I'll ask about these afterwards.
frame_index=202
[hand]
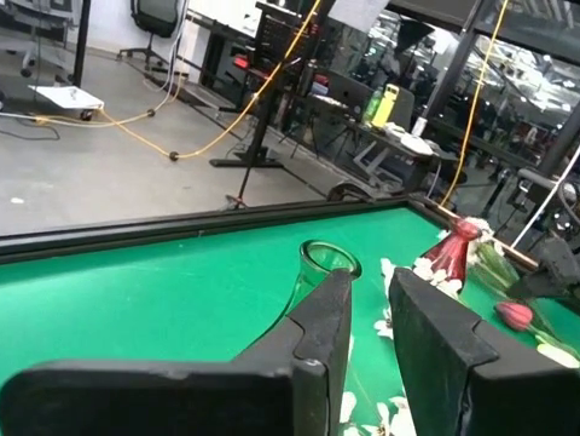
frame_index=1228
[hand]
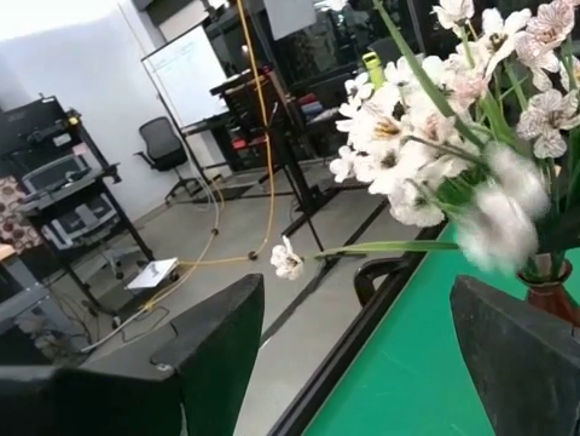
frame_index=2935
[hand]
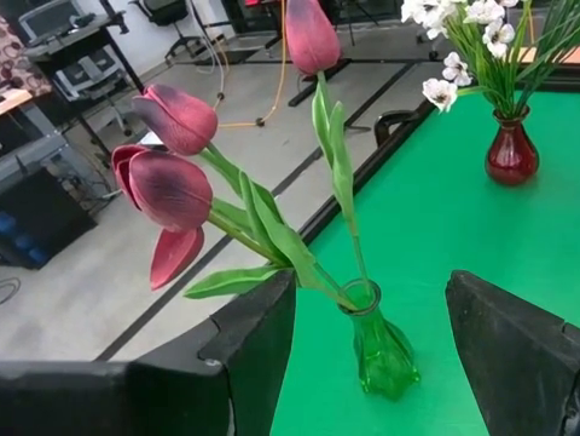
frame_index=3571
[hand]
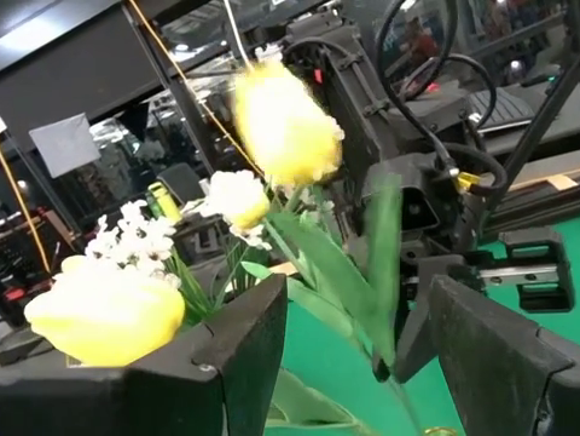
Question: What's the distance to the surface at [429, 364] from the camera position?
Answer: The camera sees the surface at [429, 364] at a depth of 0.44 metres.

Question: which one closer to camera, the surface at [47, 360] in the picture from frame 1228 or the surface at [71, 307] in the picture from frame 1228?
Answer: Depth-wise, of the surface at [47, 360] in the picture from frame 1228 and the surface at [71, 307] in the picture from frame 1228, the nearer is the surface at [47, 360] in the picture from frame 1228.

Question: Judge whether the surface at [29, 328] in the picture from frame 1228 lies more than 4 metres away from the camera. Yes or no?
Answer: no

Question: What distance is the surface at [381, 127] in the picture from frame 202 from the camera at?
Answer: The range from the camera to the surface at [381, 127] in the picture from frame 202 is 2.28 metres.

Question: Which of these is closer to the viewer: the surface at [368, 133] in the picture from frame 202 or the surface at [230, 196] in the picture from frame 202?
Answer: Comparing the surface at [368, 133] in the picture from frame 202 with the surface at [230, 196] in the picture from frame 202, the nearer to the camera is the surface at [368, 133] in the picture from frame 202.

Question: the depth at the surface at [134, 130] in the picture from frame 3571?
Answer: The picture puts the surface at [134, 130] in the picture from frame 3571 at a depth of 3.20 metres.

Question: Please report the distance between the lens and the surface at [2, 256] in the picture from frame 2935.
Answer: The surface at [2, 256] in the picture from frame 2935 lies at roughly 2.46 metres from the camera.

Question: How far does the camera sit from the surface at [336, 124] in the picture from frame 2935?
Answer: Along the camera's viewing axis, the surface at [336, 124] in the picture from frame 2935 is 0.24 metres out.

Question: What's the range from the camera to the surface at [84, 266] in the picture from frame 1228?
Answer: The camera is separated from the surface at [84, 266] in the picture from frame 1228 by 3.37 metres.

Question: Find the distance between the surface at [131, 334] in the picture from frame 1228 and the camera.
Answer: Along the camera's viewing axis, the surface at [131, 334] in the picture from frame 1228 is 2.43 metres out.

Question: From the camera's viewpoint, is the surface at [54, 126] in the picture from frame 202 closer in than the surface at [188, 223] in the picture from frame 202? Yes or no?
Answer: no

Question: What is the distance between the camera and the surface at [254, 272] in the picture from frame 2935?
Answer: The surface at [254, 272] in the picture from frame 2935 has a depth from the camera of 0.21 metres.

